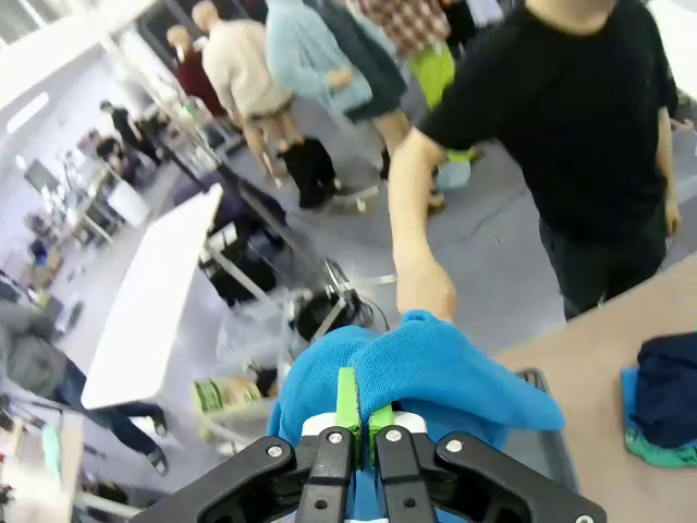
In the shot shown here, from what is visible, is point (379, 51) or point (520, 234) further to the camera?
point (520, 234)

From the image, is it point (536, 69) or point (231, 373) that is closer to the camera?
point (536, 69)

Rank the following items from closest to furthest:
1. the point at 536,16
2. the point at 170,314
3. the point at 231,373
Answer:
the point at 536,16
the point at 170,314
the point at 231,373

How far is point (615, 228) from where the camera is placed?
0.706m

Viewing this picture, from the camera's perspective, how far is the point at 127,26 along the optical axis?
4841mm

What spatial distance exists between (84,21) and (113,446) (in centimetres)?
579.6

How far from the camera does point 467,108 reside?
1.895 feet

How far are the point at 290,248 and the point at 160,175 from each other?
4879 millimetres

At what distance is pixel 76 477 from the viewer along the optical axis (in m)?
1.176

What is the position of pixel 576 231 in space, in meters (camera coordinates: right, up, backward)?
(0.483, 0.071, -0.745)

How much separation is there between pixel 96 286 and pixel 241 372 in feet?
11.963

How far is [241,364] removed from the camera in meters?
2.129

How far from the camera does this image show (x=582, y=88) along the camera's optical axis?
507 millimetres

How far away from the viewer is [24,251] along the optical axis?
4.451 metres

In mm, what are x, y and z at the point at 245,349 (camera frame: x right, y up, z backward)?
(-591, -479, -2175)

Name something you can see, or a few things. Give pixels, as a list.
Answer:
- blue shirt (436,372)

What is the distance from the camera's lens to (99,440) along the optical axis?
265.1cm

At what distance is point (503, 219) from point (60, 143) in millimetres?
6280
